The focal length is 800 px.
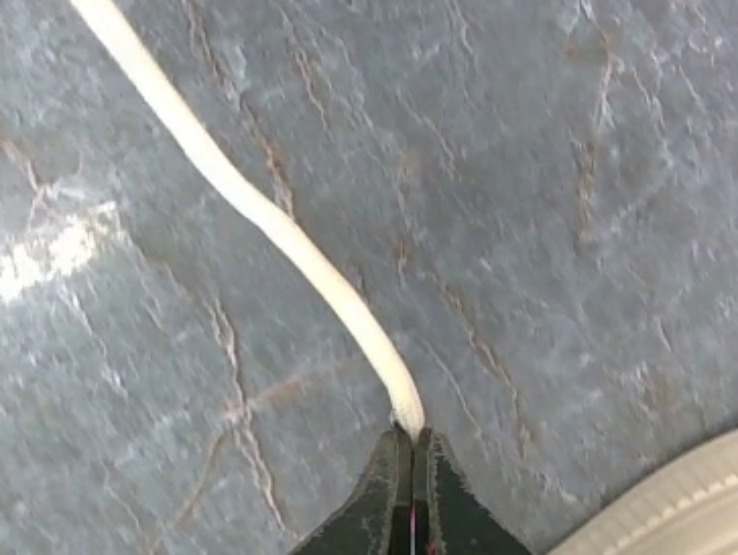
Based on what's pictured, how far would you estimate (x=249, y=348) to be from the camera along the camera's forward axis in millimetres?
202

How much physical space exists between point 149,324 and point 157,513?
5.3 centimetres

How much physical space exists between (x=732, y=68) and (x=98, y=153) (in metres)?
0.16

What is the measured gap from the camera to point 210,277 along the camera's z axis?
0.640ft

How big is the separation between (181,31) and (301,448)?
0.350ft

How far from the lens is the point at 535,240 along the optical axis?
0.690 feet

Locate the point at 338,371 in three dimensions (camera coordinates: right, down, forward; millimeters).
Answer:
(-8, 25, 209)

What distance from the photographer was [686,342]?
0.752ft

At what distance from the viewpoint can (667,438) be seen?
0.24 metres

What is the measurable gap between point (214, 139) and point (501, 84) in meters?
0.07

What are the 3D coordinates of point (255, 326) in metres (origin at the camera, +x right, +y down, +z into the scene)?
(-0.028, 0.012, 0.201)

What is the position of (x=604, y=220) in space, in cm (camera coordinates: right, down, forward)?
(6.4, -1.5, 21.3)

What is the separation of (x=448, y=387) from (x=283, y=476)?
51mm

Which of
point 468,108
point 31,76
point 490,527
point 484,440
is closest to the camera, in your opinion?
point 490,527

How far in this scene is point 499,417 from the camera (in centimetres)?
22.3

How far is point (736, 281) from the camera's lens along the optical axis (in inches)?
8.95

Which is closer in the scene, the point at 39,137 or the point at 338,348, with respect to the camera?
the point at 39,137

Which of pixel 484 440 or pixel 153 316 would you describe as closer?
pixel 153 316

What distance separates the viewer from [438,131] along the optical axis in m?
0.20

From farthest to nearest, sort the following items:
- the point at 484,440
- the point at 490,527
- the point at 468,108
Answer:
the point at 484,440
the point at 468,108
the point at 490,527

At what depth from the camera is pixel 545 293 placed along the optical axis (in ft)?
0.70

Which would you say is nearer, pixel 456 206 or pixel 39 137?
pixel 39 137

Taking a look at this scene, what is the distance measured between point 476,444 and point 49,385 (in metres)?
0.11
